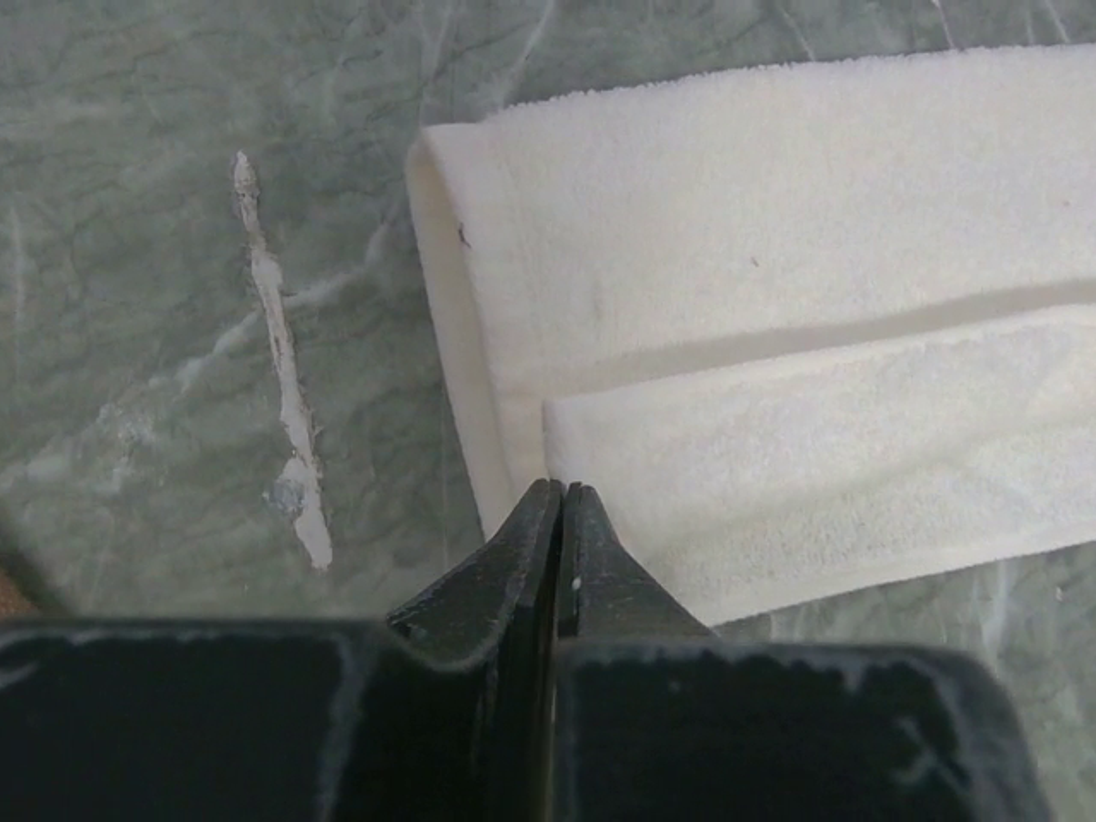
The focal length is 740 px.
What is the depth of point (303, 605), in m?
0.171
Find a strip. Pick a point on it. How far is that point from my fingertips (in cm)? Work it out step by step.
Where the fingertips would meet: at (566, 503), depth ≈ 14.9 cm
Strip: at (899, 257), depth ≈ 21.3 cm
Forward = object depth − fingertip depth = 21.3 − 14.9 = 6.4 cm
Right of the fingertips ≈ 9.3 cm
Down from the fingertips ≈ -6.3 cm
Total distance = √(forward² + right² + down²) = √(6.4² + 9.3² + (-6.3)²) = 12.9 cm
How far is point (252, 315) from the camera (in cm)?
17.9
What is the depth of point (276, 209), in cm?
18.4
